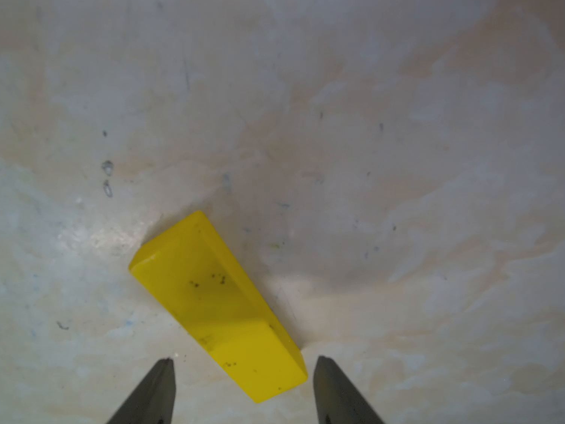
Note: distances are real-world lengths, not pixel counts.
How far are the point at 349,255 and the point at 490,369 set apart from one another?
0.13m

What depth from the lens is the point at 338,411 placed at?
0.243 ft

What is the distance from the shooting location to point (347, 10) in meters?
0.08

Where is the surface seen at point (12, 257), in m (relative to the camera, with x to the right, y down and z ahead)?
(-0.101, 0.016, 0.081)

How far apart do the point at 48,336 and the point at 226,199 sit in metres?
0.10

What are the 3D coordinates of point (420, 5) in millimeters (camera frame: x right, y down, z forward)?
(39, -56, 80)

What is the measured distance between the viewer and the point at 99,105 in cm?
6.9

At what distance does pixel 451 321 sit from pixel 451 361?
0.03 m

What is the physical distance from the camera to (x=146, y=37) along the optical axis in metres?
0.07

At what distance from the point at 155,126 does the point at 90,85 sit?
0.80 inches

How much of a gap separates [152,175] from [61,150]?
0.03 metres

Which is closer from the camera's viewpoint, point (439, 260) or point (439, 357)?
point (439, 260)

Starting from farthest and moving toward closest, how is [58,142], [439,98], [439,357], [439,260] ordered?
[439,357] > [439,260] > [439,98] > [58,142]

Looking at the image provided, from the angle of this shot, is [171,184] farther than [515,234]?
No

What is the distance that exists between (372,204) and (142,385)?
0.323 feet

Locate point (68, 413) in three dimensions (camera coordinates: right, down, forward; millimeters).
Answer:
(-114, 100, 119)

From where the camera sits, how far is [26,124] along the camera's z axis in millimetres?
67

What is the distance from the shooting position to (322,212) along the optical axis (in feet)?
0.33

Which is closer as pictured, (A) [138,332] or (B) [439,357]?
(A) [138,332]

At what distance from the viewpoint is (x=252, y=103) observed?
3.13 inches

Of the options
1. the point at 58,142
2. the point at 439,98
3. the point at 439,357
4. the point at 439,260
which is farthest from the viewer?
the point at 439,357

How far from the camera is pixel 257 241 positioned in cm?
10.0

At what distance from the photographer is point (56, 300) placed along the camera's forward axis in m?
0.09
